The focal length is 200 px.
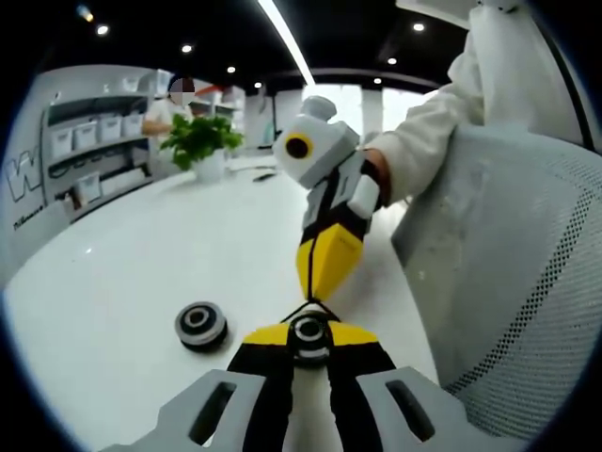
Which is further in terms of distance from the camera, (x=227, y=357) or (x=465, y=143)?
(x=465, y=143)

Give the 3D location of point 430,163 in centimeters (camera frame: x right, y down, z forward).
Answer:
(15.1, -8.3, 19.9)

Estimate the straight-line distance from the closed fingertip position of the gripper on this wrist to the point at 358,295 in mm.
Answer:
75

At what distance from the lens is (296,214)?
1.190 feet

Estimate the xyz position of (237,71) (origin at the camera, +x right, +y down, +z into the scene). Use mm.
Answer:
(-1606, -3775, 3396)

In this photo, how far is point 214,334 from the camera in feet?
0.380

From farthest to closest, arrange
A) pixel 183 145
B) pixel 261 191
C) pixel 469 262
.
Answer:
pixel 183 145, pixel 261 191, pixel 469 262

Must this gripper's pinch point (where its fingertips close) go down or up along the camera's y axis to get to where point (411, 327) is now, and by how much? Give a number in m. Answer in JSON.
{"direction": "down", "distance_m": 0.020}

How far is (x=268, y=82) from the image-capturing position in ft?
13.371

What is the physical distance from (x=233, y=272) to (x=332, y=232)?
0.428 ft

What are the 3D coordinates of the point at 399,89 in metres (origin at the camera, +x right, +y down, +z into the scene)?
(2.514, -3.796, 3.954)

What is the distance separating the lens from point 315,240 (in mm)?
147

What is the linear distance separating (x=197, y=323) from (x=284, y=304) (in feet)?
0.252

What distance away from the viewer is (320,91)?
430.8cm

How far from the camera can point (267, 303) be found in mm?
168

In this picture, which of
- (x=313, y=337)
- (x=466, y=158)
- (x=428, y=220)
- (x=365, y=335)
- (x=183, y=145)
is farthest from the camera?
(x=183, y=145)

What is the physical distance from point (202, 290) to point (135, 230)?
1.001 ft

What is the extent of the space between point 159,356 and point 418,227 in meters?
0.319

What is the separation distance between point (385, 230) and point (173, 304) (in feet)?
0.981

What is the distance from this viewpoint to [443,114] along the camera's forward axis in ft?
0.600

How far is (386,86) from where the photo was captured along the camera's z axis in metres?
3.984

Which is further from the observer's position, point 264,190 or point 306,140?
point 264,190

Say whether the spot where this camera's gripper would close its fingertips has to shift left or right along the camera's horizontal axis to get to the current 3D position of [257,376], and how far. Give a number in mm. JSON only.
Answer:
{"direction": "left", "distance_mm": 21}

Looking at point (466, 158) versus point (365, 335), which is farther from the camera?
point (466, 158)

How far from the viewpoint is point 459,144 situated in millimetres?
180

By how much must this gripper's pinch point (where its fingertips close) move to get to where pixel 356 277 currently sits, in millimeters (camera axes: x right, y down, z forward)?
(49, -11, 82)

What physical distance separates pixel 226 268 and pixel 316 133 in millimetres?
173
